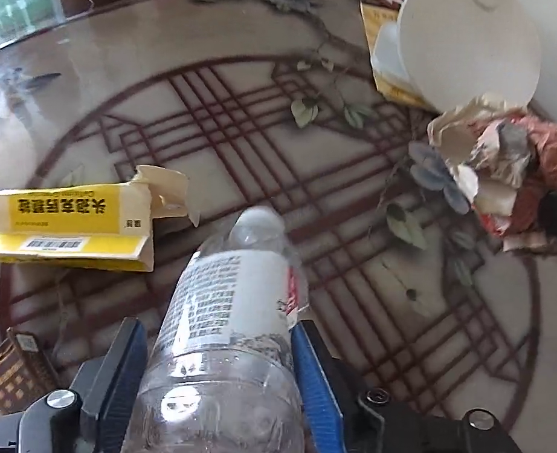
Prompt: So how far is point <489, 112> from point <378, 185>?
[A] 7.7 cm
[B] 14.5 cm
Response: B

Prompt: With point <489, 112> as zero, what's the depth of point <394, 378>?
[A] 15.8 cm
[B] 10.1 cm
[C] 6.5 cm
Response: C

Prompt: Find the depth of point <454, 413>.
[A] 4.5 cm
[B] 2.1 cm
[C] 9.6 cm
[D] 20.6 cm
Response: D

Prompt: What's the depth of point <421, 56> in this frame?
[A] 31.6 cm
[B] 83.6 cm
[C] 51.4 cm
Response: A

